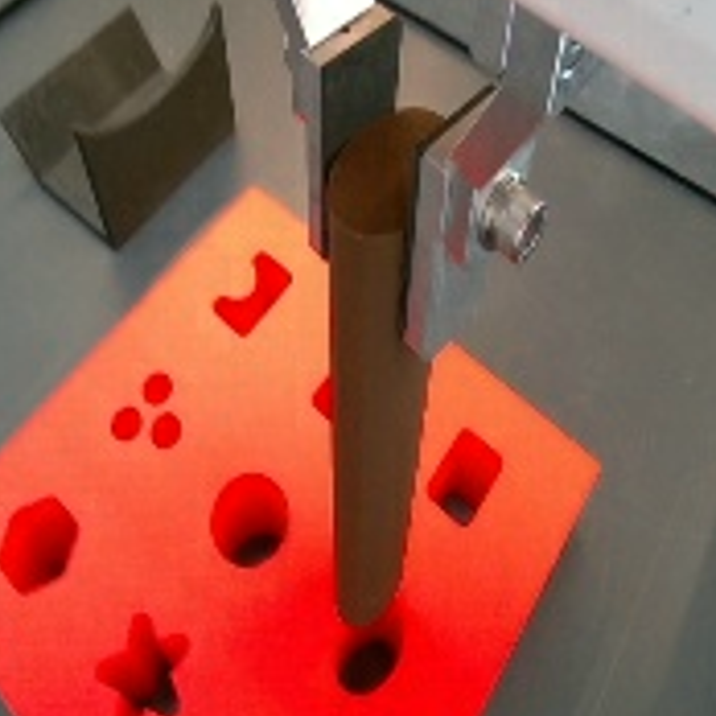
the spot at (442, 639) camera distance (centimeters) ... 26.7
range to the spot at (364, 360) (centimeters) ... 14.6
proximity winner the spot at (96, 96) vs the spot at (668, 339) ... spot at (668, 339)
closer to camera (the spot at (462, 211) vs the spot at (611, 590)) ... spot at (462, 211)
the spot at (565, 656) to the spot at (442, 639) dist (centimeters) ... 8.5
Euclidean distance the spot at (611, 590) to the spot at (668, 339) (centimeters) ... 13.8
